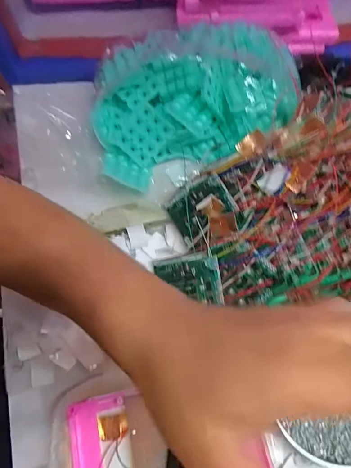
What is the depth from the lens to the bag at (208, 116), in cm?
39.4
